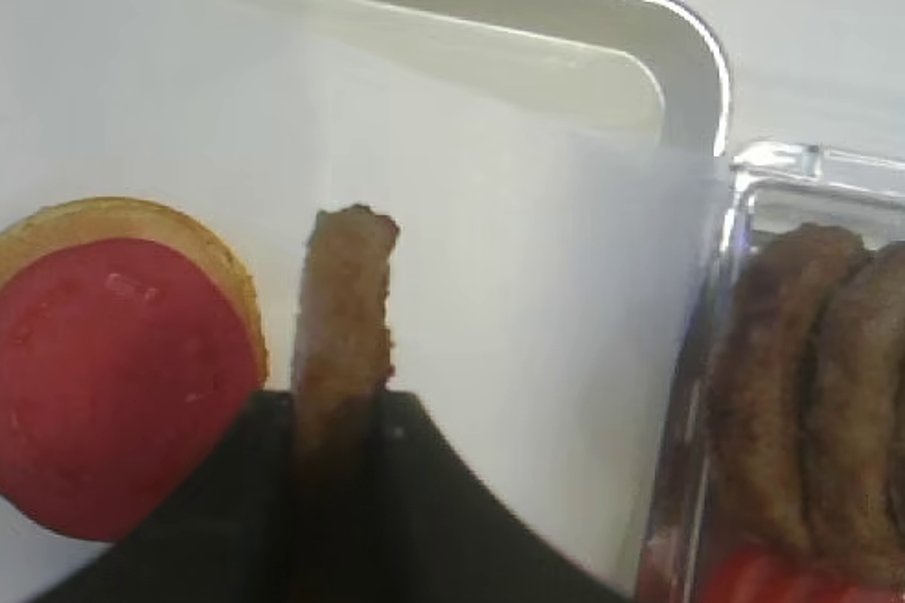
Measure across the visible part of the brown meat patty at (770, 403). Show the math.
Physical size ≈ 8.0 cm
Opposite edges: (747, 529), (804, 224)
Size in the image = sqrt((804 - 747)^2 + (529 - 224)^2) = 310 px
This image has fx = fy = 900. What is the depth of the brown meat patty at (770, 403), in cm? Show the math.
Distance from the camera = focal length * physical size / size in the image = 900 * 8.0 / 310 = 23.2 cm
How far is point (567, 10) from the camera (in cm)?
27.3
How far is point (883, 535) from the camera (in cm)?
22.3
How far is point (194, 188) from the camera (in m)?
0.277
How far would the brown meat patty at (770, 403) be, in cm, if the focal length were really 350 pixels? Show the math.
Distance from the camera = focal length * physical size / size in the image = 350 * 8.0 / 310 = 9.0 cm
